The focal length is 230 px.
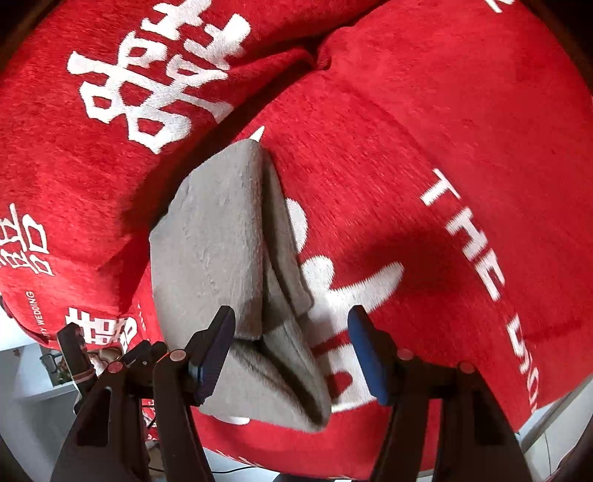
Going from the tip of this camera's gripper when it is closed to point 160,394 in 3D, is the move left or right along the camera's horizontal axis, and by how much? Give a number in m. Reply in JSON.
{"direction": "left", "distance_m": 0.044}

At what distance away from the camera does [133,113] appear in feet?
0.523

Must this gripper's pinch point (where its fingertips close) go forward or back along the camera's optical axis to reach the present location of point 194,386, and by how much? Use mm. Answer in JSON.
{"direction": "back", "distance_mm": 64}

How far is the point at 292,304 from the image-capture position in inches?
7.91

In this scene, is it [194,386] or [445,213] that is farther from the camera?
[445,213]

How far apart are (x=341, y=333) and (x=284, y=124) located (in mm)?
224

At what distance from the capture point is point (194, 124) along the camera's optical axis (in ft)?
0.680

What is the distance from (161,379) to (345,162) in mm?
207

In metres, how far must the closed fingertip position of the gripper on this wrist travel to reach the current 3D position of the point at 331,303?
0.077

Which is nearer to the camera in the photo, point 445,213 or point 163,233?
point 445,213

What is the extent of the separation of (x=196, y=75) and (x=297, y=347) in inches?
11.05

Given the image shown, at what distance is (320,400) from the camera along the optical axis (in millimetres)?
165

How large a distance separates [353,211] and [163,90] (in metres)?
0.225

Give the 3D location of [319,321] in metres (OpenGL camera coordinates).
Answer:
(0.025, -0.066, -0.203)

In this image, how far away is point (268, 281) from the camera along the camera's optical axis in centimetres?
19.7

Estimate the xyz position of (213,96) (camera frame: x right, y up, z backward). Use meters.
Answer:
(-0.085, 0.165, -0.194)

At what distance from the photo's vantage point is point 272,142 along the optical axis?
0.235 meters

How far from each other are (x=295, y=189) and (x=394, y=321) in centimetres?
15.2

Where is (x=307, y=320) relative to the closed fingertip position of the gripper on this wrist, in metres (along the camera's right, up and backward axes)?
(0.013, -0.030, -0.081)

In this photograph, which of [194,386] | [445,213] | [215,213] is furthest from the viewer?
[215,213]

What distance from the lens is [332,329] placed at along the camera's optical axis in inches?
7.71

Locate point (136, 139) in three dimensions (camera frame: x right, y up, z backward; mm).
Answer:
(-169, 120, -183)

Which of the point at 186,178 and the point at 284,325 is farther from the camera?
the point at 186,178

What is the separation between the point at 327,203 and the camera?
0.665 ft

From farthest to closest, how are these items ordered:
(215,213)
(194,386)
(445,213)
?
1. (215,213)
2. (445,213)
3. (194,386)

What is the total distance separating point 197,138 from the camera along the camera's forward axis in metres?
0.229
